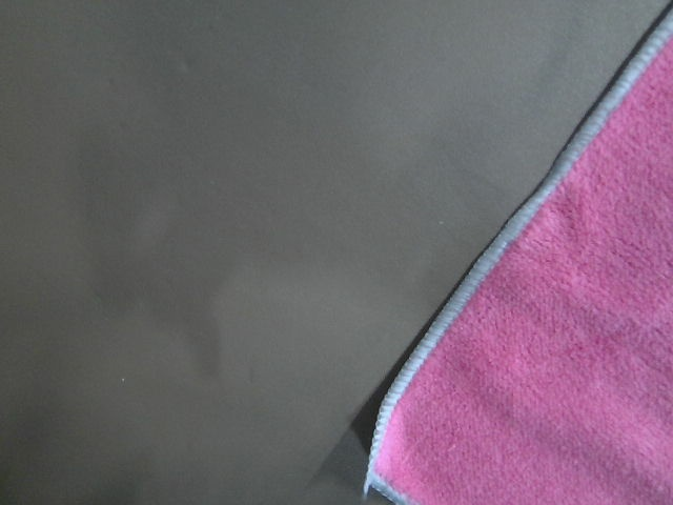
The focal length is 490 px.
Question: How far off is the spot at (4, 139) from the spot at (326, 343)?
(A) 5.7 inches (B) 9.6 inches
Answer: A

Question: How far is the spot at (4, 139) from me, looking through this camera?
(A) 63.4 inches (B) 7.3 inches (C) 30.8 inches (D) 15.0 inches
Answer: B

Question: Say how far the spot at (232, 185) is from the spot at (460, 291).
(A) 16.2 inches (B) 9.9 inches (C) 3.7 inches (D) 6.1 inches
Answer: C

